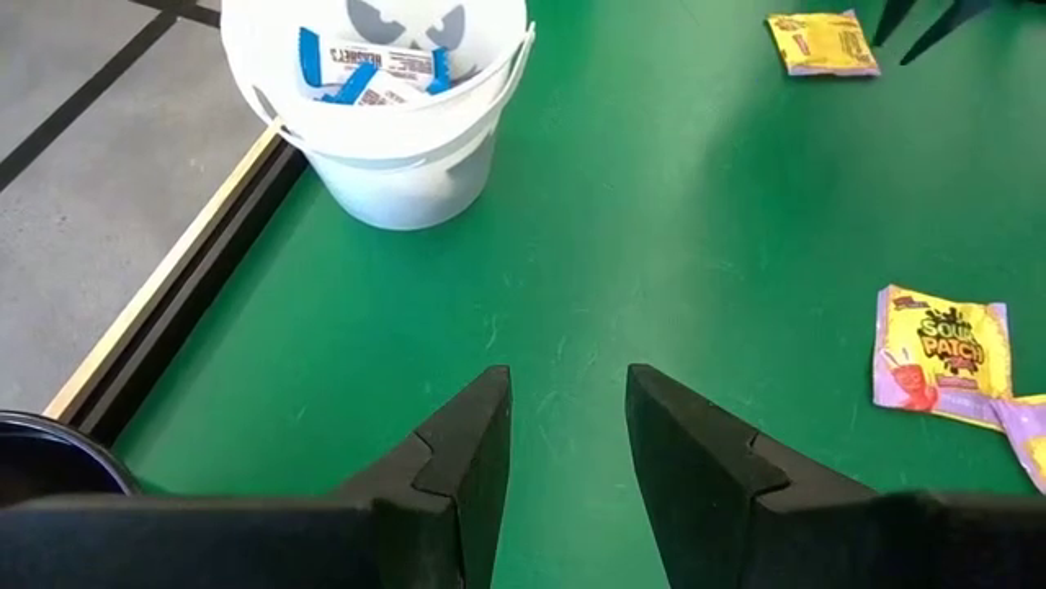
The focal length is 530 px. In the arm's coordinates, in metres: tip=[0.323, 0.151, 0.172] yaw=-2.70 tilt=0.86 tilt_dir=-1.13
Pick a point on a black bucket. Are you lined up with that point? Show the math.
Black bucket: at (56, 463)
Going straight down, the gripper lands at: (546, 510)
Gap right in the image: about -0.170 m
Gap up in the image: about 0.001 m
Image right, in the arm's axes = (cos(yaw), sin(yaw)) = (cos(-2.70), sin(-2.70)) = (-0.904, -0.427)
Image up, in the arm's axes = (-sin(yaw), cos(yaw)) = (0.427, -0.904)
Move = gap right * image right + gap up * image up = -0.170 * (-0.904, -0.427) + 0.001 * (0.427, -0.904) = (0.154, 0.072) m
New position = tip + move = (0.323, 0.151) + (0.154, 0.072) = (0.477, 0.223) m
Distance to move = sqrt(0.154^2 + 0.072^2) = 0.170 m
Lined up (within 0.02 m)? 0.170 >= 0.02, so no
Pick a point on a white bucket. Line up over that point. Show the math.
White bucket: at (397, 156)
Going straight down, the gripper lands at: (546, 510)
Gap right in the image: about -0.072 m
Gap up in the image: about 0.148 m
Image right, in the arm's axes = (cos(yaw), sin(yaw)) = (cos(-2.70), sin(-2.70)) = (-0.904, -0.427)
Image up, in the arm's axes = (-sin(yaw), cos(yaw)) = (0.427, -0.904)
Move = gap right * image right + gap up * image up = -0.072 * (-0.904, -0.427) + 0.148 * (0.427, -0.904) = (0.128, -0.103) m
New position = tip + move = (0.323, 0.151) + (0.128, -0.103) = (0.451, 0.048) m
Distance to move = sqrt(0.128^2 + (-0.103)^2) = 0.164 m
Already lined up (within 0.02 m)? 0.164 >= 0.02, so no
